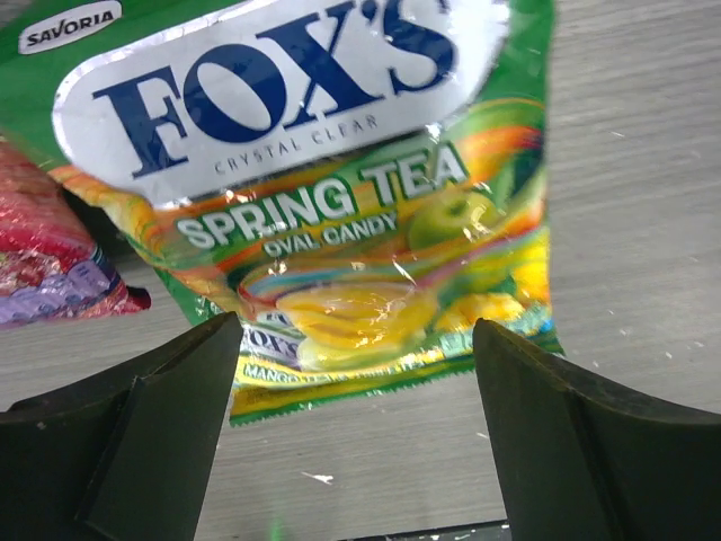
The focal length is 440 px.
From where this photo was taken, how far away is the point at x=158, y=282?
A. 1 inch B. 3 inches C. 14 inches D. 6 inches
D.
How far away does the point at x=186, y=212 sit from the point where this was shot?
A. 1 inch B. 9 inches C. 2 inches D. 4 inches
D.
Of the point at x=62, y=204 and the point at x=242, y=168, which one is farther from the camera?
A. the point at x=62, y=204 B. the point at x=242, y=168
A.
Tell me how far into the scene the point at x=364, y=410 sits, measured from the camera.
A. 4 inches B. 9 inches
B.
Tell me the distance from the viewpoint to the point at x=570, y=372.
A. 2 inches B. 7 inches C. 1 inch D. 4 inches
D.
does the camera sit more than 1.6 inches from the point at x=45, y=507
A. No B. Yes
B.
